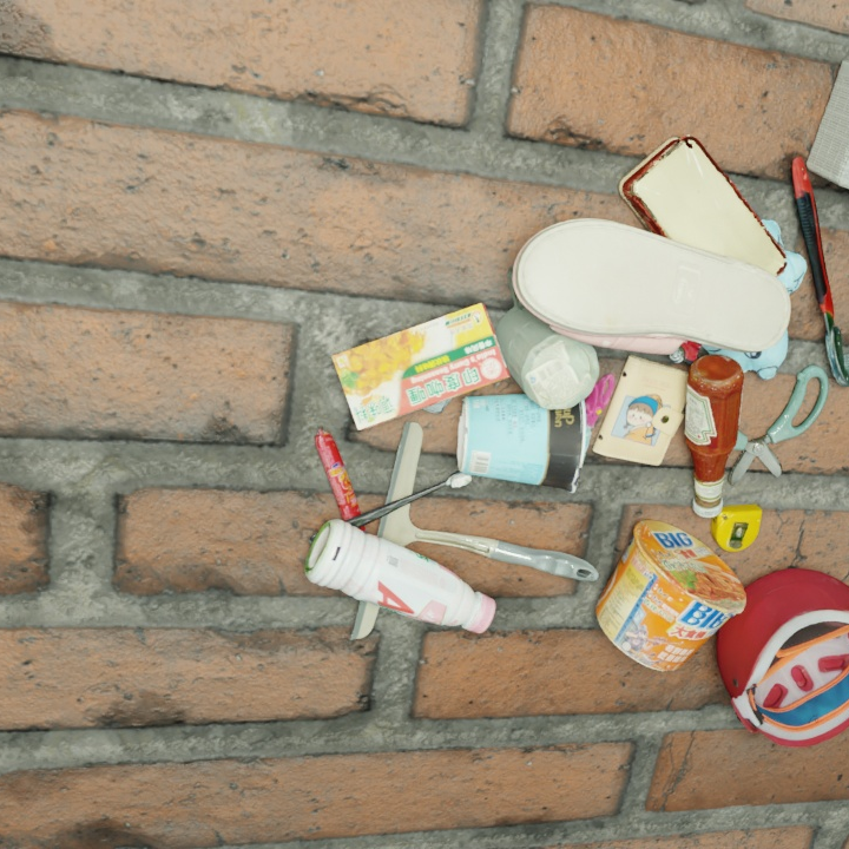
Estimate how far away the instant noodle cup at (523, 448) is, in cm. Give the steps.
Edge pixels: (457, 442), (588, 442)
Physical size ≈ 13.4 cm
Size in pixels = 588 − 457 = 131 px
Focal length ≈ 1080 px
Depth = focal length × physical size / size in pixels = 1080 × 13.4 / 131 = 110.5 cm
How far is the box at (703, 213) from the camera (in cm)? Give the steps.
Edge pixels: (670, 139), (779, 274)
Physical size ≈ 17.1 cm
Size in pixels = √((779 − 670)² + (274 − 139)²) = 174 px
Depth = focal length × physical size / size in pixels = 1080 × 17.1 / 174 = 106.1 cm
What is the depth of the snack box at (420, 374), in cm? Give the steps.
Edge pixels: (344, 393), (496, 339)
Physical size ≈ 15.7 cm
Size in pixels = √((496 − 344)² + (393 − 339)²) = 161 px
Depth = focal length × physical size / size in pixels = 1080 × 15.7 / 161 = 105.3 cm
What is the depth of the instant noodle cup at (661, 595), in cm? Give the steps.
Edge pixels: (701, 541), (640, 664)
Physical size ≈ 15.5 cm
Size in pixels = √((701 − 640)² + (664 − 541)²) = 137 px
Depth = focal length × physical size / size in pixels = 1080 × 15.5 / 137 = 122.2 cm
